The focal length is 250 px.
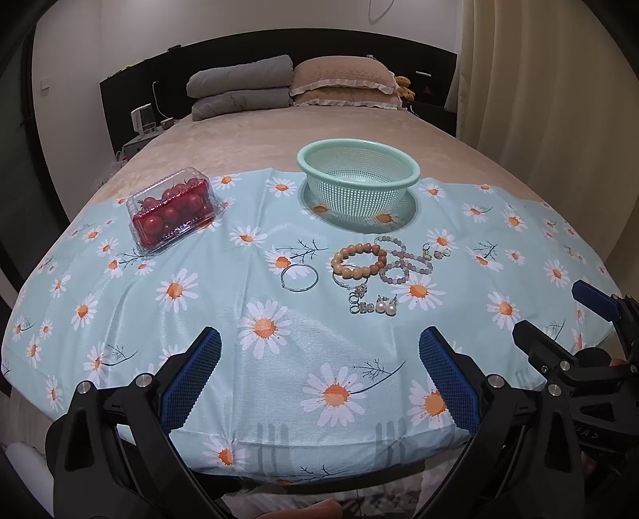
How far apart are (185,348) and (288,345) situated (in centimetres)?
11.4

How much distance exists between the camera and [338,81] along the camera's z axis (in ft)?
3.851

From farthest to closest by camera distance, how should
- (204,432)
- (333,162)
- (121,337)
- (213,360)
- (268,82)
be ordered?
(268,82), (333,162), (121,337), (204,432), (213,360)

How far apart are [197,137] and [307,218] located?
0.772m

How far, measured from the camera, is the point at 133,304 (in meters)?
0.252

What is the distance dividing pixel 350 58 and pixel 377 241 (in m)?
1.512

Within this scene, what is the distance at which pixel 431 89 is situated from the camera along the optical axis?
4.881ft

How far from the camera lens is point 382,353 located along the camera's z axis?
0.227 metres

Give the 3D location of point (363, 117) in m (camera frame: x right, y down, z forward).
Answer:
(0.207, -0.662, 0.994)

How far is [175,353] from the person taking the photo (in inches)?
8.62

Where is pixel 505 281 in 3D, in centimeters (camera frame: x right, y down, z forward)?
(27.6, 3.2, 28.6)

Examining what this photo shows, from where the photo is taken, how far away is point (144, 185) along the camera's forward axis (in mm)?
521

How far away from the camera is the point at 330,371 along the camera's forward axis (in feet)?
0.715

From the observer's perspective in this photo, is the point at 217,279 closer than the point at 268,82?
Yes

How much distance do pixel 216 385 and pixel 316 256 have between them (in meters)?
0.199

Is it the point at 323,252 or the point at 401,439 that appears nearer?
the point at 401,439

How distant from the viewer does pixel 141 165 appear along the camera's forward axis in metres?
0.654
